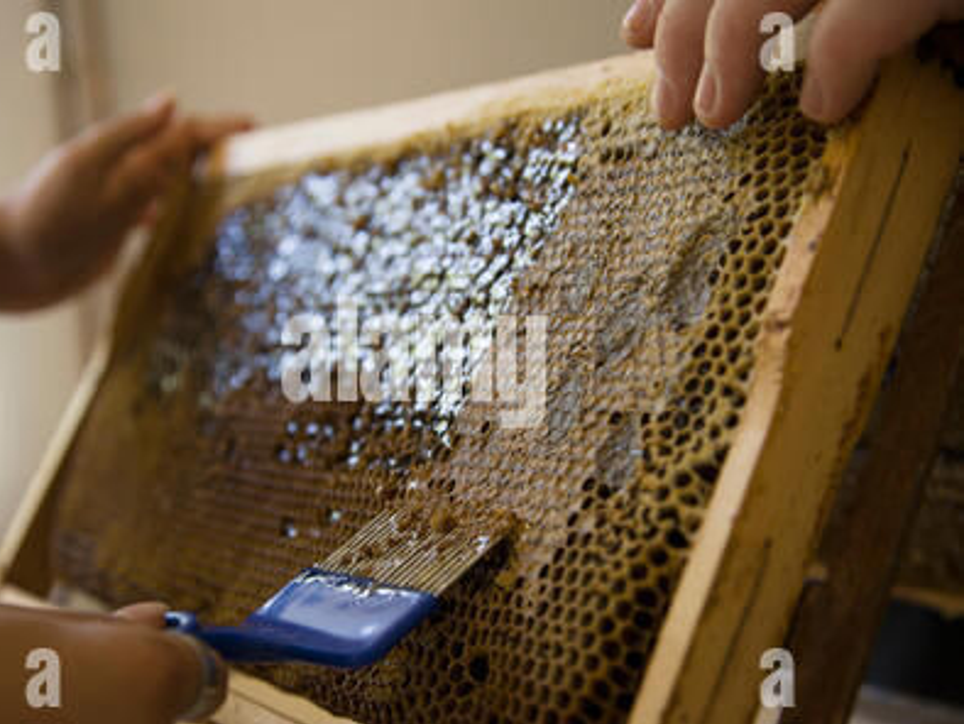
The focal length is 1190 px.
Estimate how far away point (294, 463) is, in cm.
46.6
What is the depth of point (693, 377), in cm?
37.3
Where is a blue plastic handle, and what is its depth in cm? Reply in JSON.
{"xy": [319, 622], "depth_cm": 37.5}
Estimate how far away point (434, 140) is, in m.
0.482
